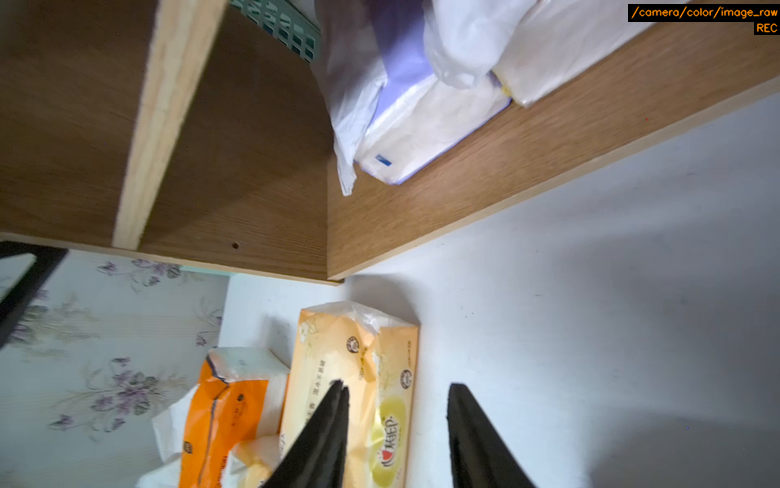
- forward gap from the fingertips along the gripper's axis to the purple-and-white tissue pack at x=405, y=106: 10 cm
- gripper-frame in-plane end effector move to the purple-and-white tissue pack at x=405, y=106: right by 1 cm / up by 8 cm
